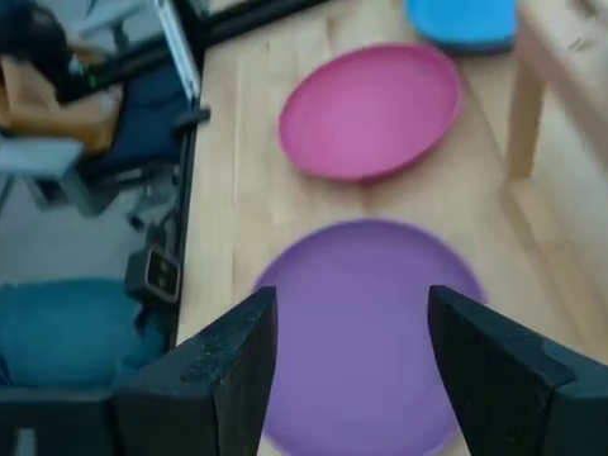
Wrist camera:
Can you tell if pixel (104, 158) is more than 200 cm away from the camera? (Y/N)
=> N
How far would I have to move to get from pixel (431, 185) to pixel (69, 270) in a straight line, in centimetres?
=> 185 cm
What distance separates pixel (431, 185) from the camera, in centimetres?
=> 38 cm
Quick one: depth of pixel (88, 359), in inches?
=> 21 in
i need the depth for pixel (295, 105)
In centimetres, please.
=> 48 cm
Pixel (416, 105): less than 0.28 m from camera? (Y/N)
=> N
